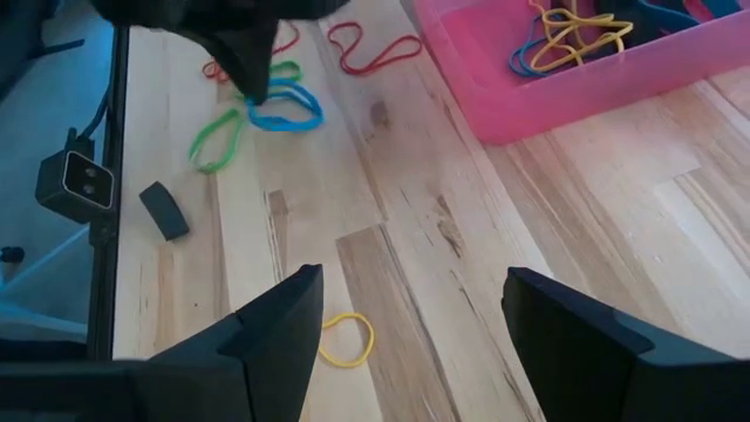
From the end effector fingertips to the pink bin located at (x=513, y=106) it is 0.184 m.
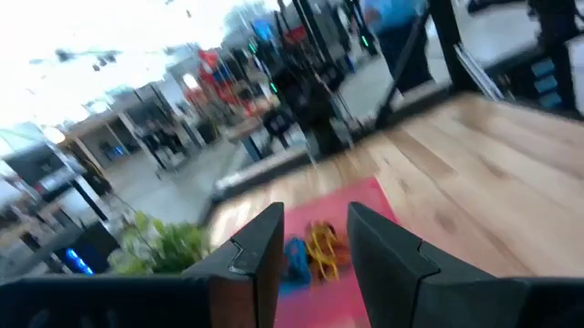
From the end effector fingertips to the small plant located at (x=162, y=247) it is 0.382 m.
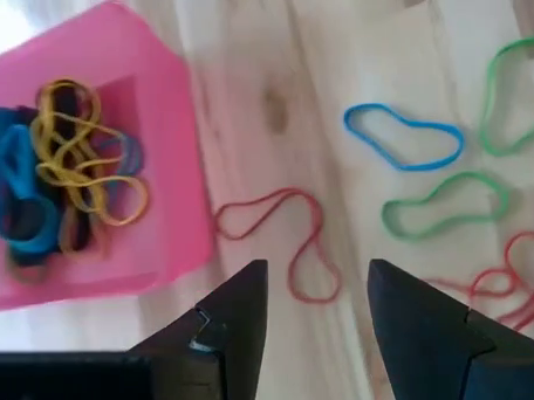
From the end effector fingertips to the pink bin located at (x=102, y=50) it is 0.270 m.
